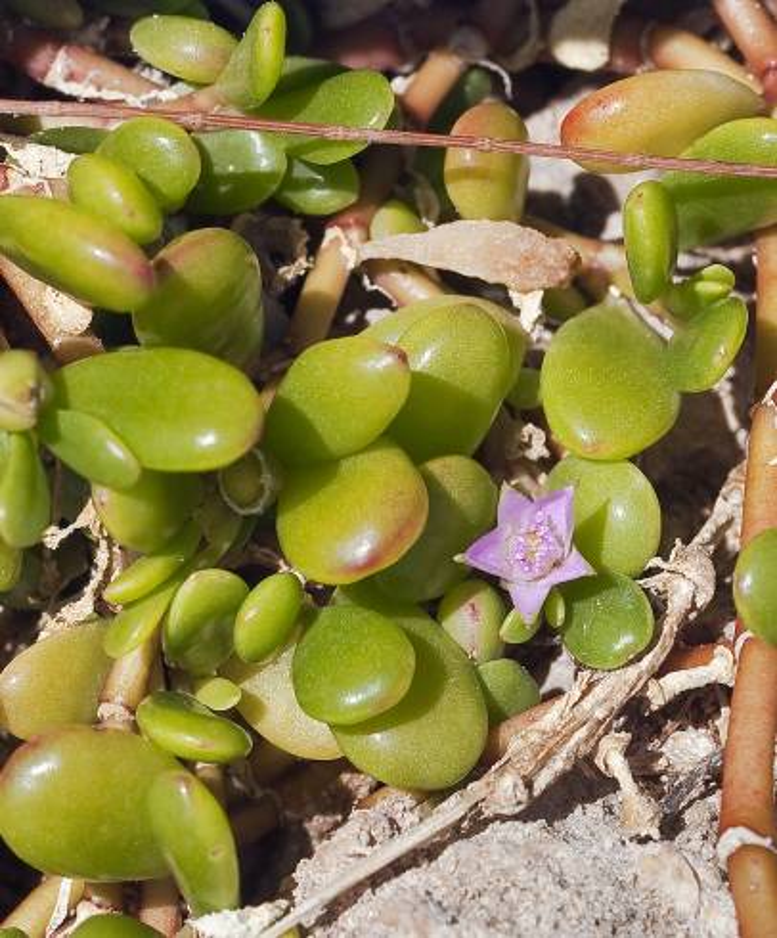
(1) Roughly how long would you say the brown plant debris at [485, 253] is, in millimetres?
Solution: 20 mm
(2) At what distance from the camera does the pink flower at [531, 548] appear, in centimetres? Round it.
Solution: 17 cm
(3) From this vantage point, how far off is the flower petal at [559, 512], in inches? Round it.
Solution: 7 in
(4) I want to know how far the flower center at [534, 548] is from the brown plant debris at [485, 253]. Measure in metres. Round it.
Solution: 0.03 m
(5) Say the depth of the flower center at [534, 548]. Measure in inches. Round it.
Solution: 7 in
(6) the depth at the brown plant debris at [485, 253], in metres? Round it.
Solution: 0.19 m
